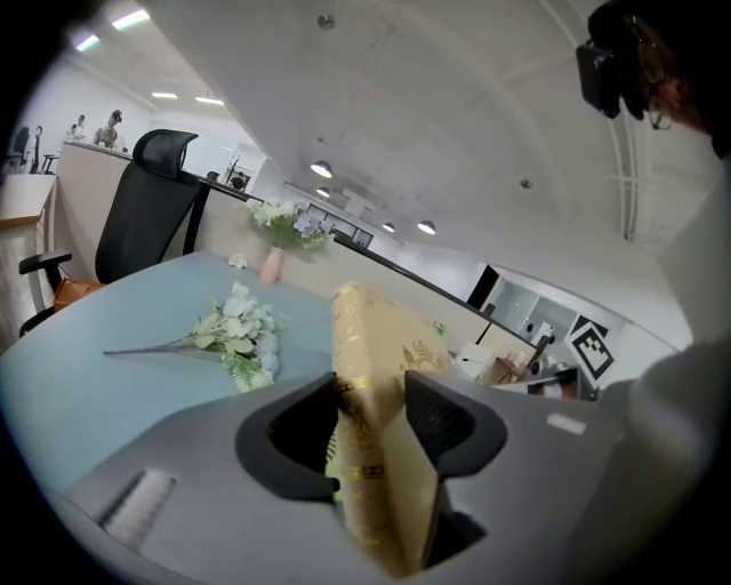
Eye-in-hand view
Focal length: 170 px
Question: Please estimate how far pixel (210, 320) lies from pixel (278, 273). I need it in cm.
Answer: 41.2 centimeters

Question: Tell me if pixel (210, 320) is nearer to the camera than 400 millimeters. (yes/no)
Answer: yes

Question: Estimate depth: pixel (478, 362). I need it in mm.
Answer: 950 millimeters

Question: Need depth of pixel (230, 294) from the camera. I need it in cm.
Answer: 39.4 centimeters

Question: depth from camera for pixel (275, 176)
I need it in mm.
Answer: 4632 millimeters

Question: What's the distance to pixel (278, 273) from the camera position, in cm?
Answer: 61.0 centimeters

